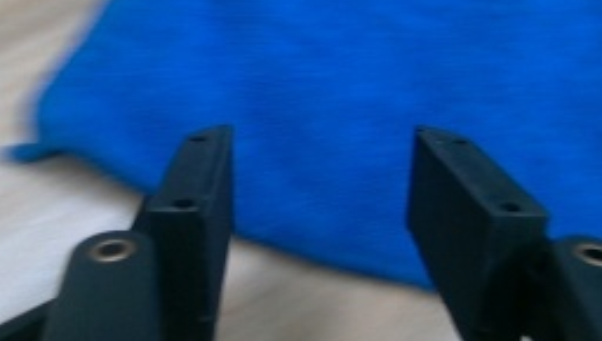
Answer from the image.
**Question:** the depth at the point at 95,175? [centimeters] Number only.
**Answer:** 13.5

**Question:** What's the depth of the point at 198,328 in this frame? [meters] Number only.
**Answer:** 0.077

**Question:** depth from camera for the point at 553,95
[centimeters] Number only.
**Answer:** 19.0

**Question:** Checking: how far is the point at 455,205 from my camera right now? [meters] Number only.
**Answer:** 0.084

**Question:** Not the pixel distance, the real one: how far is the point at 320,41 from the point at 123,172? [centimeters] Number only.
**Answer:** 8.2

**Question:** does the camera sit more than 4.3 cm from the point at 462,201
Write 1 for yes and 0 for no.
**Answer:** 1

